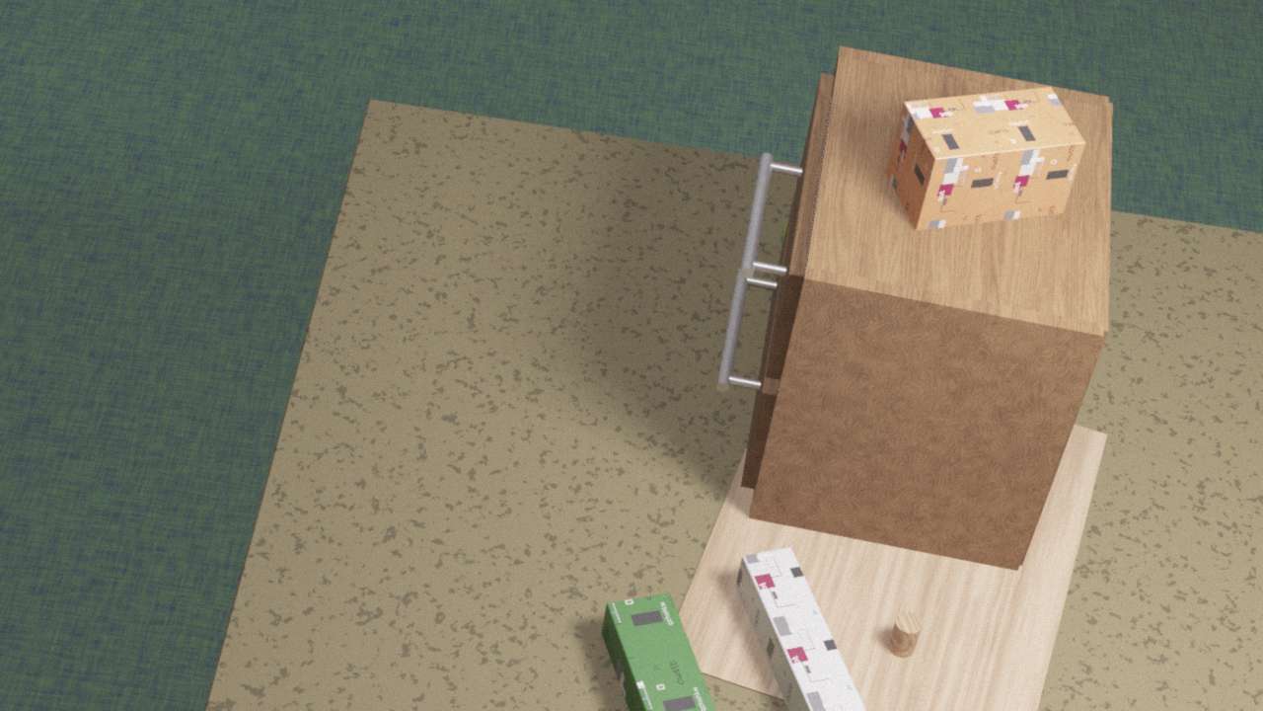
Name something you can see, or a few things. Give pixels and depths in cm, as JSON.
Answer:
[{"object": "box", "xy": [984, 158], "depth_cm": 178.3}]

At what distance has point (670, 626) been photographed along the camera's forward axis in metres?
1.828

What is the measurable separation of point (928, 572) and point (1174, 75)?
2.002 m

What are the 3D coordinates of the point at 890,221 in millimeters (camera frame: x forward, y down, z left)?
(1825, -102, -198)

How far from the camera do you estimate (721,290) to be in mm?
2152

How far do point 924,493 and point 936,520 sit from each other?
0.034 metres

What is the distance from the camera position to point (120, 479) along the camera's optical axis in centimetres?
292.9

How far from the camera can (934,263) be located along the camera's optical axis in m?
1.798

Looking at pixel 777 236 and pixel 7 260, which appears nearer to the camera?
pixel 777 236

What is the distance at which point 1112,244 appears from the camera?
2.259m

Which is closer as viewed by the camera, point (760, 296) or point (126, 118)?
point (760, 296)

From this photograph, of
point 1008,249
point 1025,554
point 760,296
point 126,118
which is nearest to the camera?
point 1008,249

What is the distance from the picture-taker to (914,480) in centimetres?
190.2

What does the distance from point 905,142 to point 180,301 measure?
1.561 meters

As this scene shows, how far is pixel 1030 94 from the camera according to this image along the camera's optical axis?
183.6cm

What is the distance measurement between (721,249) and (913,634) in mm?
477

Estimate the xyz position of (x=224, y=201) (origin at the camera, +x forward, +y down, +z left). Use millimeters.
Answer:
(3296, -212, 562)

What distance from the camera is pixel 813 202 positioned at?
1852 millimetres
